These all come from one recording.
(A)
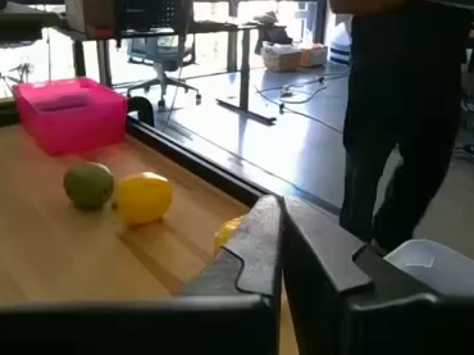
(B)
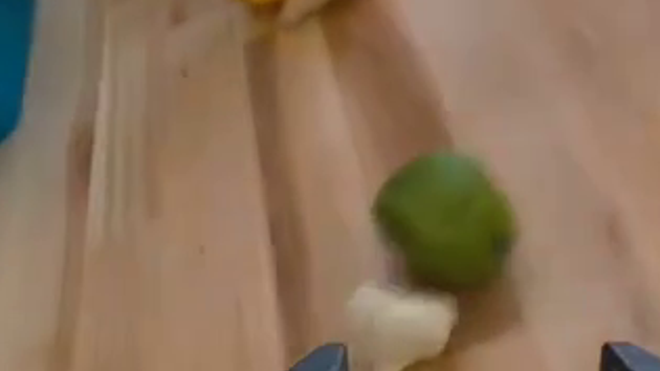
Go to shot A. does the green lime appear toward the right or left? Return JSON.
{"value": "left"}

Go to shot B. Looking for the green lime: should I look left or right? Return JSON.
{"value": "right"}

